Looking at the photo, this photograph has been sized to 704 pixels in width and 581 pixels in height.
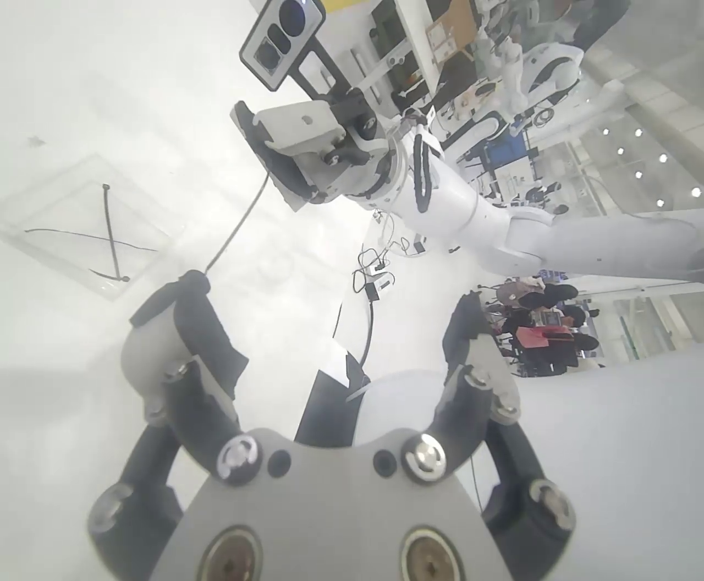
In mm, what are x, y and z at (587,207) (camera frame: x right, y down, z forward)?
(4069, -1320, 4009)

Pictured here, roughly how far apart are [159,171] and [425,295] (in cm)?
239.2

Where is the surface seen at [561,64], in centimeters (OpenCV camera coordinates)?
(162.2, -163.4, 178.7)

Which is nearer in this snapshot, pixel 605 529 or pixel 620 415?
pixel 605 529

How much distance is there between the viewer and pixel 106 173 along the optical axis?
261 millimetres

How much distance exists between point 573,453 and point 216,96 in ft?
2.04

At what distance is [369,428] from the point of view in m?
0.40

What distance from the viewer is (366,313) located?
169.1 centimetres

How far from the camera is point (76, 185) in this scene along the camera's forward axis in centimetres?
24.1

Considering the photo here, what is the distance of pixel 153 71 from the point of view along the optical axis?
0.31 m

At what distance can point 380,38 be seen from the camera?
245.6cm

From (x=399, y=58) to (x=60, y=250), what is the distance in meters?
2.06

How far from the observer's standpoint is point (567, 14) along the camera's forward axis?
5.958 ft

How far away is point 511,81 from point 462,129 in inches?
15.55

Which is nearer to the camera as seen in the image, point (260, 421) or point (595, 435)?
point (595, 435)

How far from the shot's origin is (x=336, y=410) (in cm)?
68.5

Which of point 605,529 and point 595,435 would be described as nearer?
point 605,529

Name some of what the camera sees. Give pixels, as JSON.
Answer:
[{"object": "black zip tie", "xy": [241, 223]}, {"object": "clear tray", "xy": [61, 199]}]
